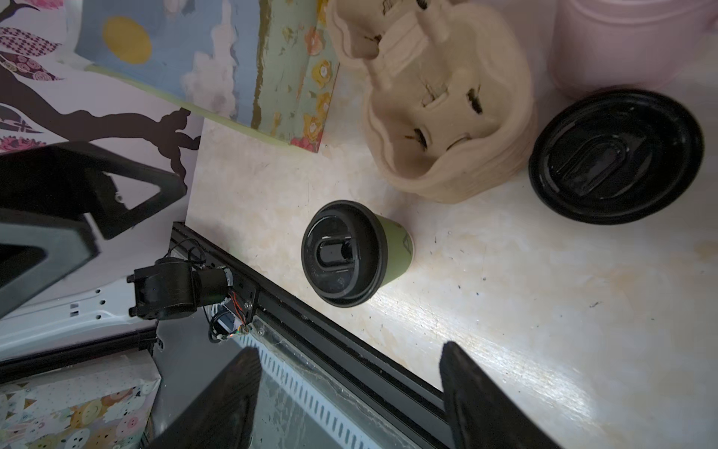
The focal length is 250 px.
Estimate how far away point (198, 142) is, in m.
0.707
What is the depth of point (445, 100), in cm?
20.8
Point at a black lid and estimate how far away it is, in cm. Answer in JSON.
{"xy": [617, 156], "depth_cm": 19.2}
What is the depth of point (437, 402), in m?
0.269
